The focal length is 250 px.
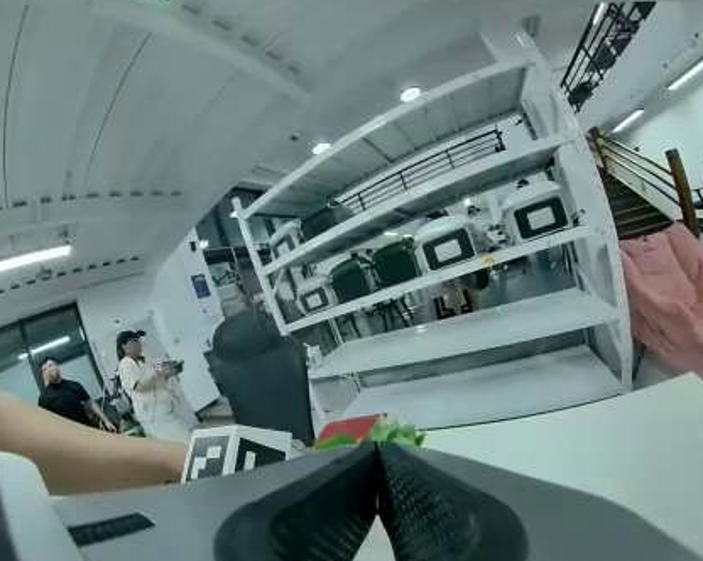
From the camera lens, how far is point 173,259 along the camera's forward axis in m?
4.239

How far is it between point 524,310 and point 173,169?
3.321 metres

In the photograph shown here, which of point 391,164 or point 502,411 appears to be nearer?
point 502,411

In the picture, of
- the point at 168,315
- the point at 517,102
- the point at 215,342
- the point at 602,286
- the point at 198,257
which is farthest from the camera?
the point at 198,257

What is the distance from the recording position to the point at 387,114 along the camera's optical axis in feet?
3.878

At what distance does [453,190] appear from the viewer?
4.203 feet

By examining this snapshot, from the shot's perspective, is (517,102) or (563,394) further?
(517,102)

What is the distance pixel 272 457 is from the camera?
0.572 feet

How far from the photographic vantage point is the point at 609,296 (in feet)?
3.319

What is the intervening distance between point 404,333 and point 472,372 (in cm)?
63.4

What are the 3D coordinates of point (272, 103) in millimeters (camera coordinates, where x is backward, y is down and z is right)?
(-2096, -1605, -727)

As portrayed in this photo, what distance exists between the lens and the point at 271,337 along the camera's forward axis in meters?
0.811

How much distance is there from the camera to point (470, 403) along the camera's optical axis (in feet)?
4.583

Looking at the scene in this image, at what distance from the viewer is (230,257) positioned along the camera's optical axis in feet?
18.426

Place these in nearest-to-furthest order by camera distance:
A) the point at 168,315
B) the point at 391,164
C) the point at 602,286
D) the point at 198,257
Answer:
the point at 602,286 < the point at 391,164 < the point at 168,315 < the point at 198,257

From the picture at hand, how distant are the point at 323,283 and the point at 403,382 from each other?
1.114 metres

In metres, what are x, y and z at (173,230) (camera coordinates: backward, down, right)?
(-3.168, -0.728, -2.428)

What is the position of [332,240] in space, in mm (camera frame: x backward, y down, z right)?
(-1512, -235, -115)

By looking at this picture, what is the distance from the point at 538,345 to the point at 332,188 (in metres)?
1.939

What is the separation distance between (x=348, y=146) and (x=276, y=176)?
5573 mm

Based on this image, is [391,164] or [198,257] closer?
[391,164]

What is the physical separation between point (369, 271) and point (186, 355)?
3.590 metres

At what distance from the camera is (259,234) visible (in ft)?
22.216
